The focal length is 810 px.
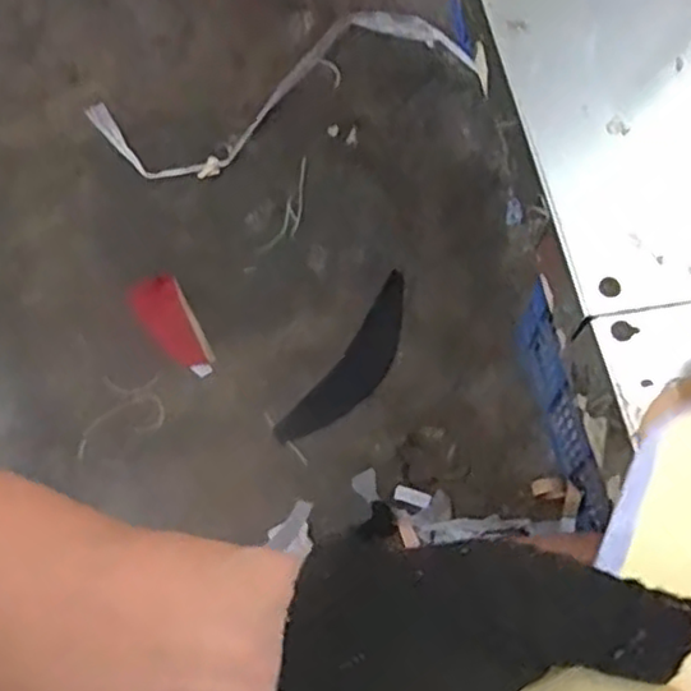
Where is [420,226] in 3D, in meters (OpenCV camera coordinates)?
(0.112, -0.175, 1.213)

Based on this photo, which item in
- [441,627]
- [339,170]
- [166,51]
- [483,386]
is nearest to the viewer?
[441,627]

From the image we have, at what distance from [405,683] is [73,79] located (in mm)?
1341

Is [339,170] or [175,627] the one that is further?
[339,170]

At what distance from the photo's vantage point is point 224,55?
1360 mm

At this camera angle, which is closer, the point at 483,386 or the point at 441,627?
the point at 441,627

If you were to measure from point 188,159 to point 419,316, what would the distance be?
436 millimetres

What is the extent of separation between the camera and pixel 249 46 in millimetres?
1356

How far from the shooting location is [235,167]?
1.26 meters

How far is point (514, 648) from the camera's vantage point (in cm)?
19.3

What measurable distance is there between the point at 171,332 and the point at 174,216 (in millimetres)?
192

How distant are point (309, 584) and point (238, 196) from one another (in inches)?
42.88

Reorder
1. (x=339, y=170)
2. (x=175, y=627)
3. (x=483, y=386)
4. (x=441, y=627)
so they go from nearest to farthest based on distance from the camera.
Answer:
(x=441, y=627) → (x=175, y=627) → (x=483, y=386) → (x=339, y=170)

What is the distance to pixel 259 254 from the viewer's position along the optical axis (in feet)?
3.92

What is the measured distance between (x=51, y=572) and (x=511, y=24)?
13.94 inches

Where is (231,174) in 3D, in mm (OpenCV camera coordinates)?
(-172, -259, 1264)

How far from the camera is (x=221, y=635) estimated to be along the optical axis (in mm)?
217

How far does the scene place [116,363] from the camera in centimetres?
114.0

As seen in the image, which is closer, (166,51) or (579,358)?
(579,358)

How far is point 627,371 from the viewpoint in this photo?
35.1 cm

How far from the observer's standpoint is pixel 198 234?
1.22 meters

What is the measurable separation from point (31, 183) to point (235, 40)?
399mm

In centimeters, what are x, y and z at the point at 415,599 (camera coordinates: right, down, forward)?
(1.7, 6.3, 19.6)
